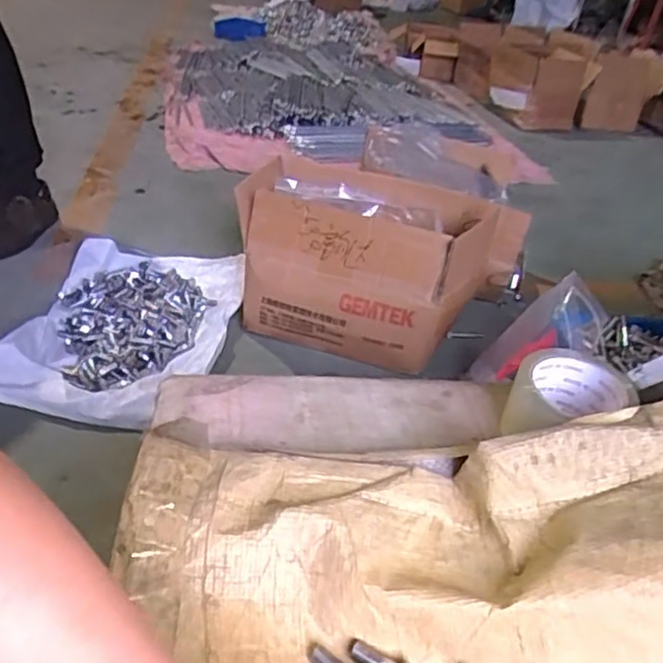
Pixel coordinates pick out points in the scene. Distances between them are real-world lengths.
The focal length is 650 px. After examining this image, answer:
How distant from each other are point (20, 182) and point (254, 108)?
1261 millimetres

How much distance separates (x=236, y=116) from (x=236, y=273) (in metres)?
1.16

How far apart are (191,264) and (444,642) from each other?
45.11 inches

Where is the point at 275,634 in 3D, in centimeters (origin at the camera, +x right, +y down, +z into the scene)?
(-3.4, 18.3, 39.6)

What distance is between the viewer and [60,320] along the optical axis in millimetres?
1166

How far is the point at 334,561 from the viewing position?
0.41m

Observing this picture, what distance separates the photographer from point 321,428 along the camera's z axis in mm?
568

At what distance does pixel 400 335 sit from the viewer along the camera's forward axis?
1.12m

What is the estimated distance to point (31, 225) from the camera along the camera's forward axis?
4.700 ft

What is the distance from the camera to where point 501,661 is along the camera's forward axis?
1.272 feet

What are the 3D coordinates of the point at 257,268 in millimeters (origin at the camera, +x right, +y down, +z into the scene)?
(-128, -110, 1140)

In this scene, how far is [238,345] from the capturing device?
1.22 meters

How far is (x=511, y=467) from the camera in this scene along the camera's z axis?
469 millimetres

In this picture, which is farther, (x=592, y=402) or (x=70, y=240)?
(x=70, y=240)

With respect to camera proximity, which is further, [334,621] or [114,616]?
[334,621]

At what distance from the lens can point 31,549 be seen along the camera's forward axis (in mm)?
252

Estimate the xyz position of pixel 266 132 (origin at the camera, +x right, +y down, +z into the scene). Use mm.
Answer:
(-224, -686, 2261)

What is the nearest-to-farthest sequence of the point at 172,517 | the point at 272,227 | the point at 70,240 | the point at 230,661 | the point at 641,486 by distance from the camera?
the point at 230,661 < the point at 172,517 < the point at 641,486 < the point at 272,227 < the point at 70,240

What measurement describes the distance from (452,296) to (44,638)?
3.185ft

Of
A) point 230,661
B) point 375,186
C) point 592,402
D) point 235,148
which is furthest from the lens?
point 235,148

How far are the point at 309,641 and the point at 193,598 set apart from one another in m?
0.08

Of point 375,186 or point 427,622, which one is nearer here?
point 427,622

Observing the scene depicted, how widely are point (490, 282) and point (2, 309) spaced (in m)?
0.96
